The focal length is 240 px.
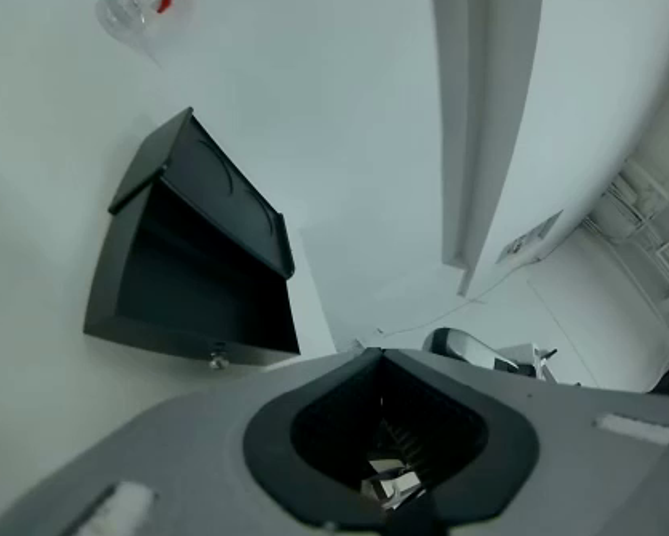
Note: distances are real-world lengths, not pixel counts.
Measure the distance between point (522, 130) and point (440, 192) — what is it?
15.98 inches

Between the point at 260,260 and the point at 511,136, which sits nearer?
the point at 260,260

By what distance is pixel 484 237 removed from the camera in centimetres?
98.2

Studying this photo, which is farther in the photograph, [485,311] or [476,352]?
[485,311]

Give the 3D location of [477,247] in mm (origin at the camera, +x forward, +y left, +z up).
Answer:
(1110, -738, 95)

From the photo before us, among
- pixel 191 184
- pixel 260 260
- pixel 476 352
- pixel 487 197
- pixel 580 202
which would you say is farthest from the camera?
pixel 580 202

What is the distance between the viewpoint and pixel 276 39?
0.33 m

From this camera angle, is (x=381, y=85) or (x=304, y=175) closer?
(x=381, y=85)

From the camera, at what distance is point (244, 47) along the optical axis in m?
0.32

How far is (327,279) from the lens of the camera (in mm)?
1152

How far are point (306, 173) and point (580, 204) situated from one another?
1.78 meters

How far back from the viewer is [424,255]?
1.27 m

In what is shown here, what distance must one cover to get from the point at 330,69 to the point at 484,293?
2.07 m

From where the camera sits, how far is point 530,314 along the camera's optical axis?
166.4 centimetres

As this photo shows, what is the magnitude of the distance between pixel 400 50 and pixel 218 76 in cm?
37.7

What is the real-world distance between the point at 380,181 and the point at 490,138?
14.99 inches

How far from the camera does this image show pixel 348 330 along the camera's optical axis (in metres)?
1.97

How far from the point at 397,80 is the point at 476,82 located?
0.25m

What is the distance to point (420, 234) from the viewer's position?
106.6cm

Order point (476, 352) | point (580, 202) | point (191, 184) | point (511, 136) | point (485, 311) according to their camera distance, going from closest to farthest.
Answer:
1. point (476, 352)
2. point (191, 184)
3. point (511, 136)
4. point (580, 202)
5. point (485, 311)

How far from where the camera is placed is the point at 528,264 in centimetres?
176.7

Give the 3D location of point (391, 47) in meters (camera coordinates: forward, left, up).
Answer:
(0.370, -0.103, 0.458)

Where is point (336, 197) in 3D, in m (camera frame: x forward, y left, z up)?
(0.724, -0.004, 0.216)
